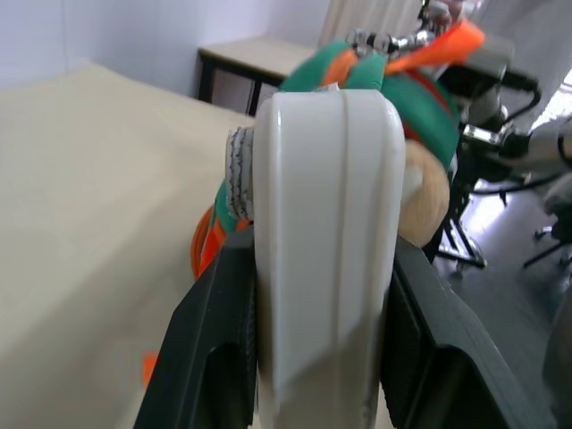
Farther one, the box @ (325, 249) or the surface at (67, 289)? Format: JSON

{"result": "surface at (67, 289)"}

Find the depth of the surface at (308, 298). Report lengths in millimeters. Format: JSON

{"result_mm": 65}

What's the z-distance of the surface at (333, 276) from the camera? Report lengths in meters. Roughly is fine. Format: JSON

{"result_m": 0.06}

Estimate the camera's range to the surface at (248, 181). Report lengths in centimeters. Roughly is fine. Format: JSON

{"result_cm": 7}

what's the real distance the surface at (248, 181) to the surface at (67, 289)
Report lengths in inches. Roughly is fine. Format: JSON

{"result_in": 10}

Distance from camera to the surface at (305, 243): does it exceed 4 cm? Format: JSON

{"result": true}

